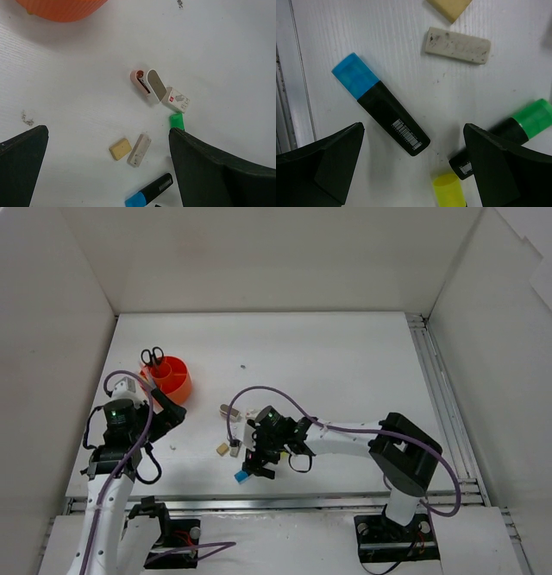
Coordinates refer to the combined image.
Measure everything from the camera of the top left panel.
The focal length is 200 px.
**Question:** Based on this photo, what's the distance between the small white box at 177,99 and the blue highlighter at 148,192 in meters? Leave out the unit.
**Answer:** 0.174

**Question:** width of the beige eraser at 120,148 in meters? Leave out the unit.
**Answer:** 0.034

